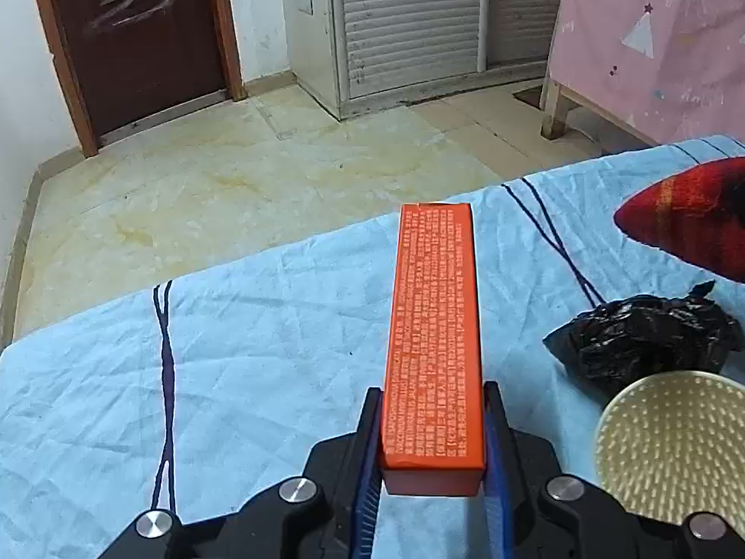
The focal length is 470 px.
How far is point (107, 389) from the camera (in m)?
0.171
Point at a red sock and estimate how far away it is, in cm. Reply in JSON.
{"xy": [696, 224], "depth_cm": 16.3}
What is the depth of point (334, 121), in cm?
191.8
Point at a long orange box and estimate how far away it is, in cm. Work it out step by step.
Location: (433, 331)
Edge pixels: (387, 349), (481, 349)
Size in the image = 481 - 387 = 94 px
Real size ≈ 2.3 cm
Distance = focal length * real size / size in the image = 470 * 2.3 / 94 = 11.5 cm
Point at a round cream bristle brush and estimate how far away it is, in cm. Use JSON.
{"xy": [696, 454], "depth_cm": 12.9}
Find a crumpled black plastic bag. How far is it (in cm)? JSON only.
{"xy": [650, 343], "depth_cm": 14.6}
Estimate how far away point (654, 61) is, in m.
1.265
